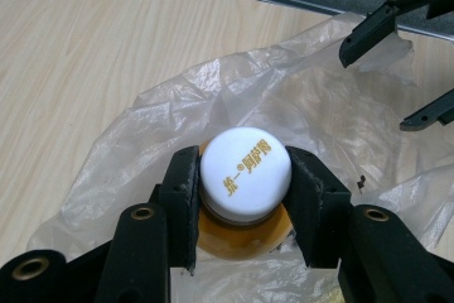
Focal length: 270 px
estimated 3D distance, the bottle at column 245, row 225 to the white cap at column 245, row 167 - 0.021m
length estimate for the bottle at column 245, row 225 - 0.052m
the bottle at column 245, row 225 depth from viewpoint - 0.097m
